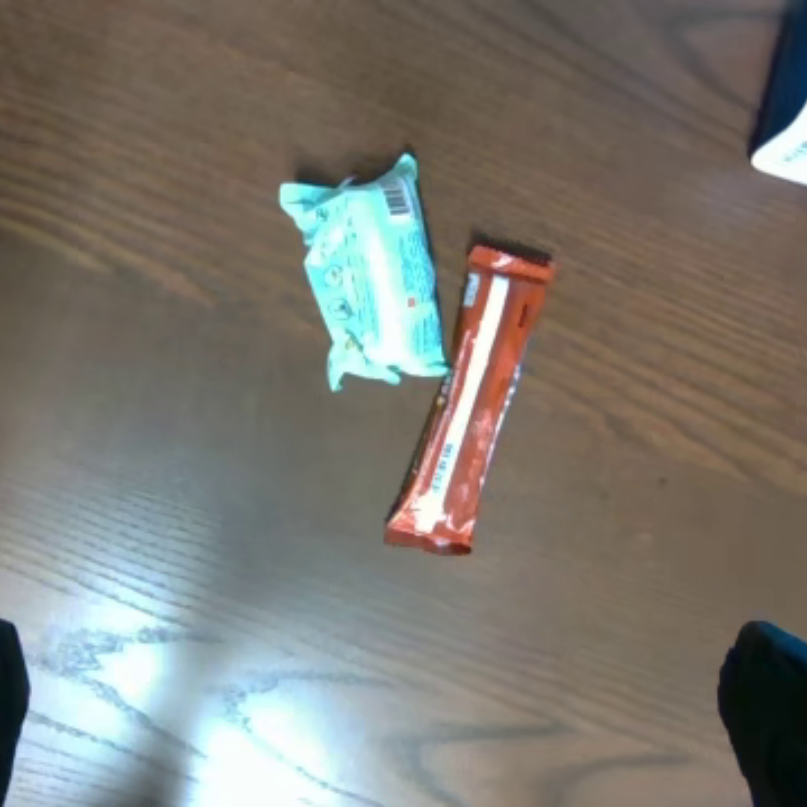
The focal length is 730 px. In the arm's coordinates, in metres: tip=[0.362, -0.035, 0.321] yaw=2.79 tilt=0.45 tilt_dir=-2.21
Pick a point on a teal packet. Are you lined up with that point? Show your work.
Teal packet: pixel (357, 220)
Going straight down, the gripper lands at: (291, 445)
Gap right in the picture: about 0.033 m
Gap up in the picture: about 0.123 m
Picture right, in the arm's axes = (cos(yaw), sin(yaw)) = (cos(2.79), sin(2.79)) = (-0.939, 0.344)
Picture up, in the arm's axes = (-sin(yaw), cos(yaw)) = (-0.344, -0.939)
Move = gap right * picture right + gap up * picture up = 0.033 * (-0.939, 0.344) + 0.123 * (-0.344, -0.939) = (-0.073, -0.104) m
Goal = tip + move = (0.362, -0.035) + (-0.073, -0.104) = (0.289, -0.139) m
Distance to move = sqrt((-0.073)^2 + (-0.104)^2) = 0.127 m
Lined up (within 0.02 m)? 0.127 >= 0.02, so no
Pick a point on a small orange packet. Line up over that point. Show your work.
Small orange packet: pixel (507, 281)
Going straight down, the gripper lands at: (291, 445)
Gap right in the picture: about 0.121 m
Gap up in the picture: about 0.096 m
Picture right, in the arm's axes = (cos(yaw), sin(yaw)) = (cos(2.79), sin(2.79)) = (-0.939, 0.344)
Picture up, in the arm's axes = (-sin(yaw), cos(yaw)) = (-0.344, -0.939)
Move = gap right * picture right + gap up * picture up = 0.121 * (-0.939, 0.344) + 0.096 * (-0.344, -0.939) = (-0.147, -0.049) m
Goal = tip + move = (0.362, -0.035) + (-0.147, -0.049) = (0.215, -0.084) m
Distance to move = sqrt((-0.147)^2 + (-0.049)^2) = 0.155 m
Lined up before moving (within 0.02 m)? 0.155 >= 0.02, so no
